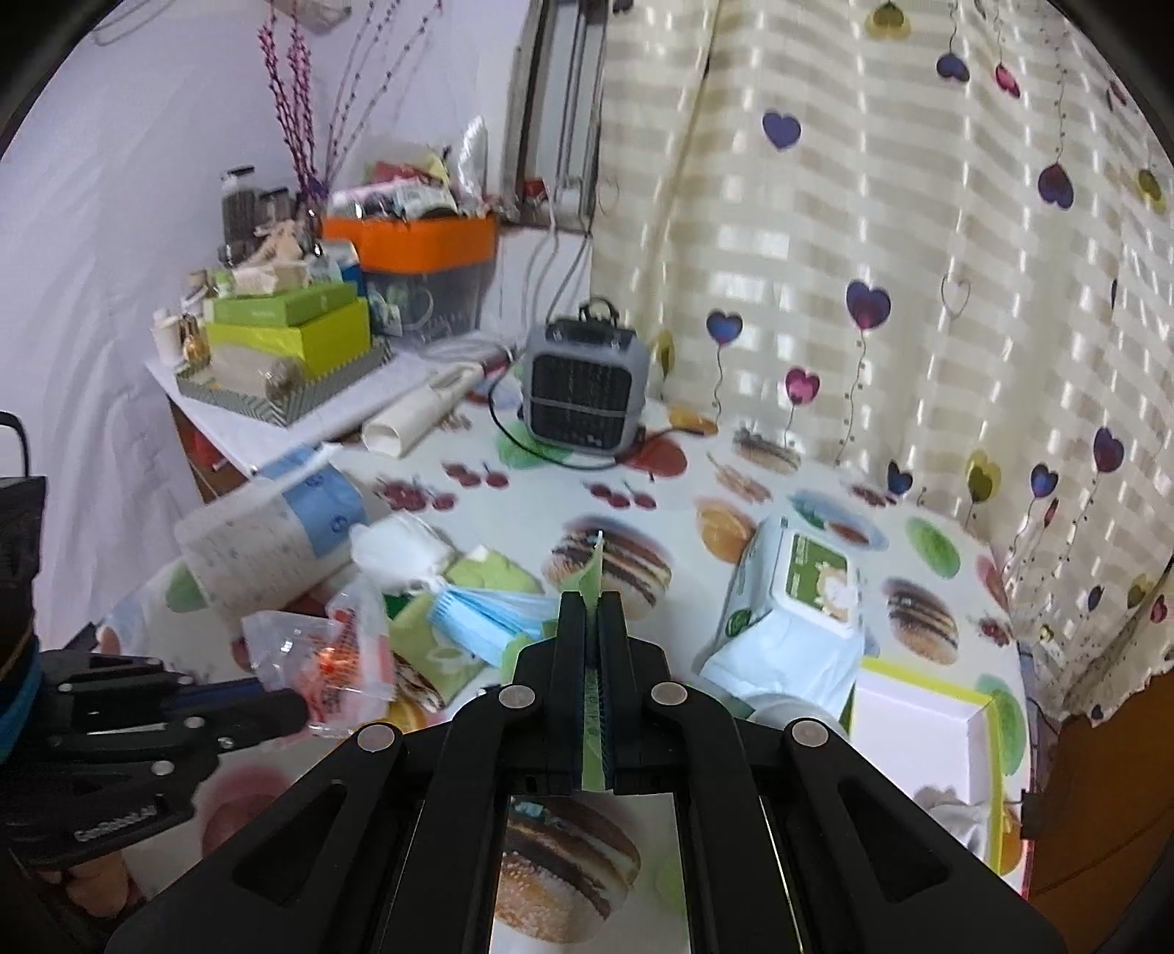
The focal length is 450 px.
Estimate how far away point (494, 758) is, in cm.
6.1
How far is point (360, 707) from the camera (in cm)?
13.9
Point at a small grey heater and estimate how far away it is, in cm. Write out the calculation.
Location: (585, 372)
Endpoints: (523, 365), (646, 383)
Span in the image = √((646 − 523)² + (383 − 365)²) = 124 px
True span ≈ 11.6 cm
Depth = focal length × true span ÷ span in the image = 450 × 11.6 ÷ 124 = 42.1 cm
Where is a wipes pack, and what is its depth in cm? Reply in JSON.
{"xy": [792, 637], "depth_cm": 23.4}
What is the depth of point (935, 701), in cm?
23.9
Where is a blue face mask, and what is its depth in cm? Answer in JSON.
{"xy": [483, 621], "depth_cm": 23.9}
